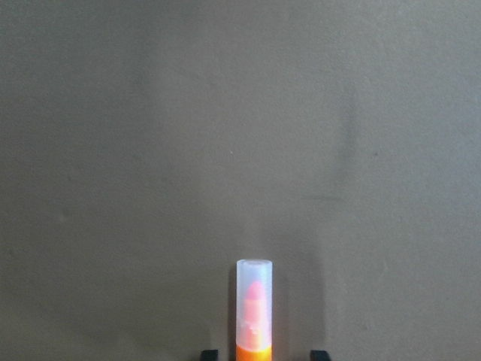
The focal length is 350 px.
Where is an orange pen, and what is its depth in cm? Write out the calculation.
Position in the image: (254, 272)
Edges: (236, 310), (271, 310)
Span in pixels = 271 - 236 = 35 px
Actual span: about 1.6 cm
Distance = focal length * actual span / span in pixels = 350 * 1.6 / 35 = 16.0 cm
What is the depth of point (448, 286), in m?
0.16
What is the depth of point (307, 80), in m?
0.16
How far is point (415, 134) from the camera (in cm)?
16.3
